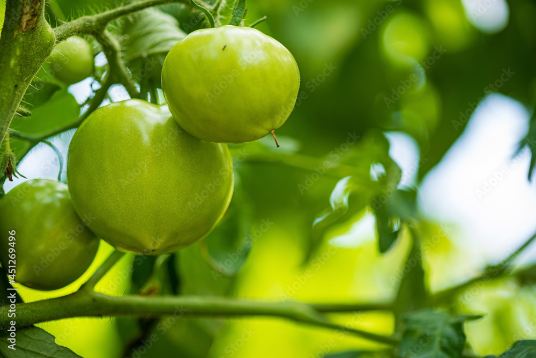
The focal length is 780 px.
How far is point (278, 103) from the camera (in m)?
0.32
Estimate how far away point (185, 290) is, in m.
0.48
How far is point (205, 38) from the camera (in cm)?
32.1
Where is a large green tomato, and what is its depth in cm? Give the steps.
Position in the image: (147, 178)
Endpoints: (73, 139), (220, 218)
Size in the image = sqrt((220 - 73)**2 + (218 - 139)**2) = 167 px
True size ~ 7.3 cm
Distance from the camera = focal length * true size / size in the image = 780 * 7.3 / 167 = 34.1 cm
